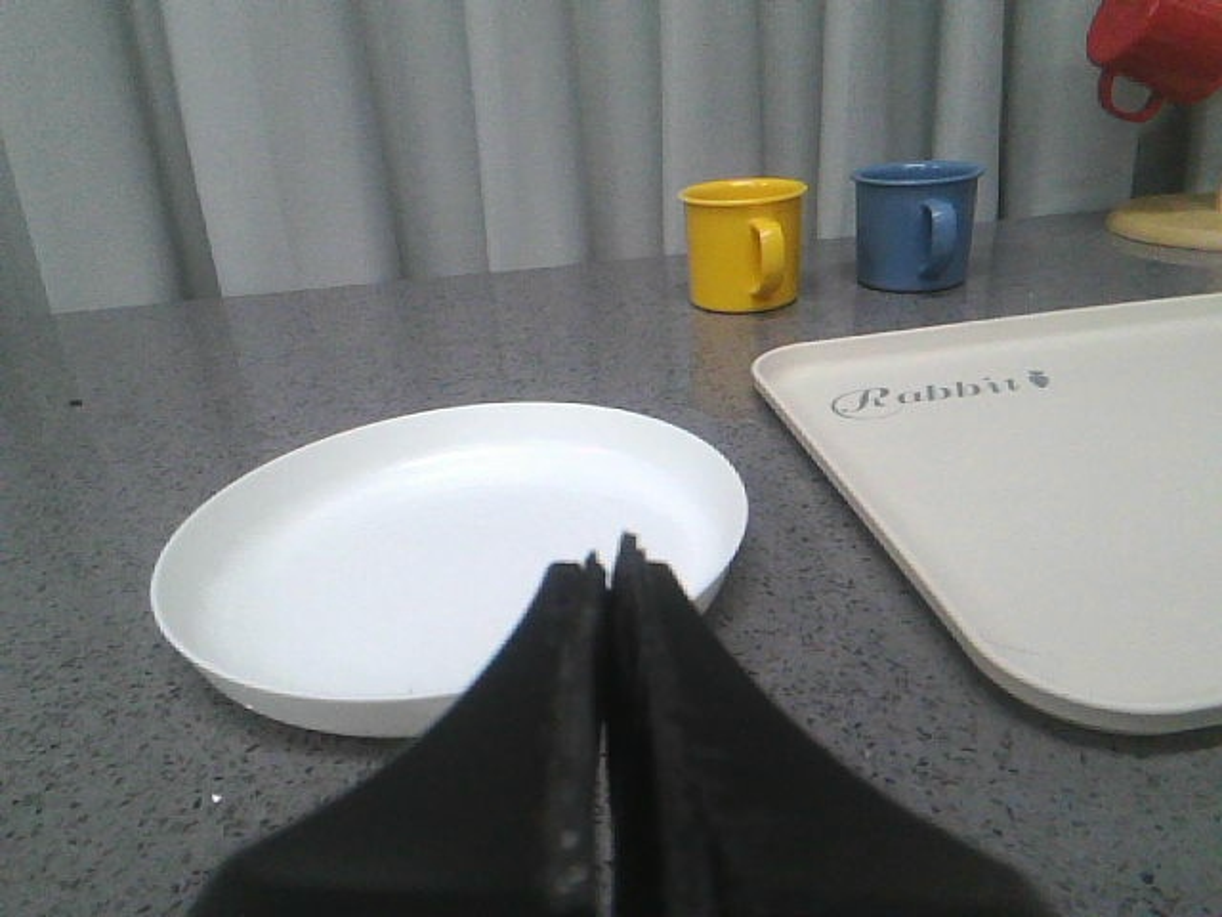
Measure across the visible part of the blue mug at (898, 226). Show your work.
Actual size ≈ 6.5 cm
Endpoints: (858, 226), (970, 226)
Size in the image = 970 − 858 = 112 px
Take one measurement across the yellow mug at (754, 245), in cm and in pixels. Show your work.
Actual size ≈ 6.7 cm
Endpoints: (688, 245), (800, 245)
Size in the image = 800 − 688 = 112 px
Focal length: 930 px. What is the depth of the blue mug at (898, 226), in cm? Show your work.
Depth = focal length × actual size / size in the image = 930 × 6.5 / 112 = 54.0 cm
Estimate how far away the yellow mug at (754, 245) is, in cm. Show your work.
Depth = focal length × actual size / size in the image = 930 × 6.7 / 112 = 55.6 cm
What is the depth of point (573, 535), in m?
0.328
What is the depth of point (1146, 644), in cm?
24.6
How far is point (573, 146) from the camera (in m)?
0.698
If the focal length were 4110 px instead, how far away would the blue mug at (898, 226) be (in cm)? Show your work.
Depth = focal length × actual size / size in the image = 4110 × 6.5 / 112 = 238.5 cm
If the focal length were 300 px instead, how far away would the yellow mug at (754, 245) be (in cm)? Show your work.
Depth = focal length × actual size / size in the image = 300 × 6.7 / 112 = 17.9 cm
